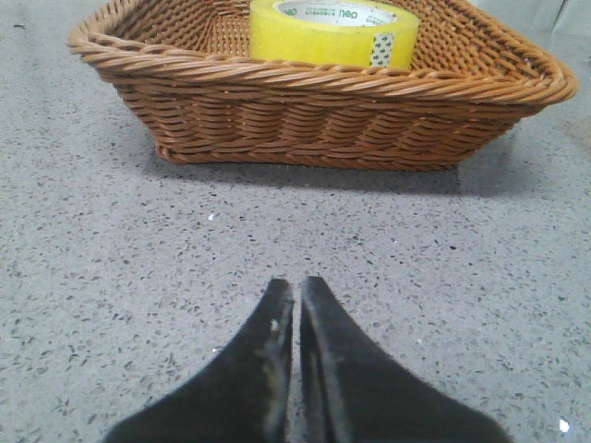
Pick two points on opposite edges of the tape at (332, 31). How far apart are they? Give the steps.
Actual size ≈ 10.4 cm
Opposite edges: (250, 27), (417, 36)
Size in the image = √((417 − 250)² + (36 − 27)²) = 167 px
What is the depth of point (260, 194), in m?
0.234
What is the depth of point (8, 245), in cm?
18.9
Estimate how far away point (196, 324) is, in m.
0.164
